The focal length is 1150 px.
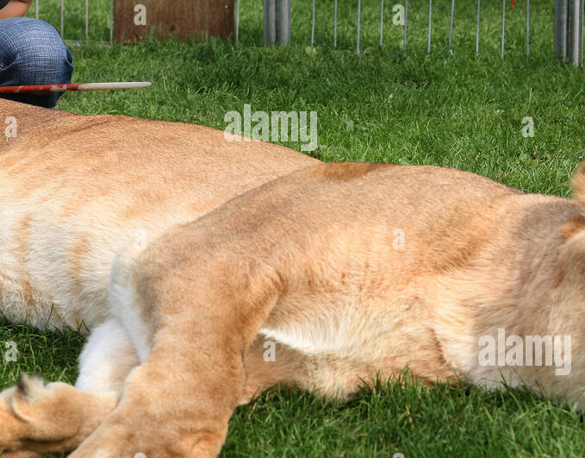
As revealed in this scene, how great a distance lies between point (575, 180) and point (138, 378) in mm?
1263

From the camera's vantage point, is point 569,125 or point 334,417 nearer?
point 334,417

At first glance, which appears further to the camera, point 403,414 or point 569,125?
point 569,125

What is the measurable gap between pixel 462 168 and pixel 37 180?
2339mm

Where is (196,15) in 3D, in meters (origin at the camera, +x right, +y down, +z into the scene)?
(-0.65, -1.44, 7.68)

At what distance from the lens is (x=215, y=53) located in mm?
7205

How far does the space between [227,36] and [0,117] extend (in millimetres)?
4089

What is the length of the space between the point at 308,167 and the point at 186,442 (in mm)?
1156

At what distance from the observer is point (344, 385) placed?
290cm

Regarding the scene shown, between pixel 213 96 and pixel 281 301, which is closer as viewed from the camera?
pixel 281 301

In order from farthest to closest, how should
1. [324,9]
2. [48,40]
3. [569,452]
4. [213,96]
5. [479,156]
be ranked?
[324,9]
[213,96]
[479,156]
[48,40]
[569,452]

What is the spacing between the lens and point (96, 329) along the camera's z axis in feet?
9.86

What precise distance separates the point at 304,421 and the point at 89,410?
547 mm

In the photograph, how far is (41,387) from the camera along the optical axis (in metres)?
2.56

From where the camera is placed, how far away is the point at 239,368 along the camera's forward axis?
2.62 metres

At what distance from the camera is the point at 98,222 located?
10.6ft

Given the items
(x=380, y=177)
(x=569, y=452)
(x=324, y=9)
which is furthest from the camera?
(x=324, y=9)

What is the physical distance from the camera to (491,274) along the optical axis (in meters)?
2.91

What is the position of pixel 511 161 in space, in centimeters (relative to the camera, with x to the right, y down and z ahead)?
(98, -30, 517)

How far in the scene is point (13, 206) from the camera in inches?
132

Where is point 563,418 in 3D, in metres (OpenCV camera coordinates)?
(0.65, 0.46, 2.82)

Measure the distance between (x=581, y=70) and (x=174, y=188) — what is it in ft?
14.0

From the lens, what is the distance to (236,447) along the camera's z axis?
2.69m
